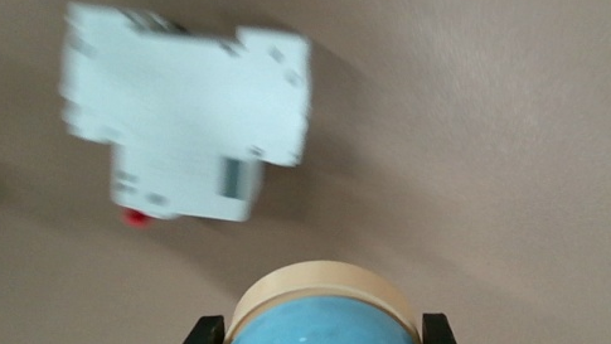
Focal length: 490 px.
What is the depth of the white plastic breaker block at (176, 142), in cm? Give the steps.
Actual size: about 6.4 cm
Edges: (166, 218), (192, 35)
Size in pixels = sqrt((192 - 166)^2 + (218 - 35)^2) = 185 px
Depth = focal length * actual size / size in pixels = 490 * 6.4 / 185 = 17.0 cm
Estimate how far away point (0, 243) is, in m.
0.21
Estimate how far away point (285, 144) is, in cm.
16.7
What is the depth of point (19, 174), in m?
0.20
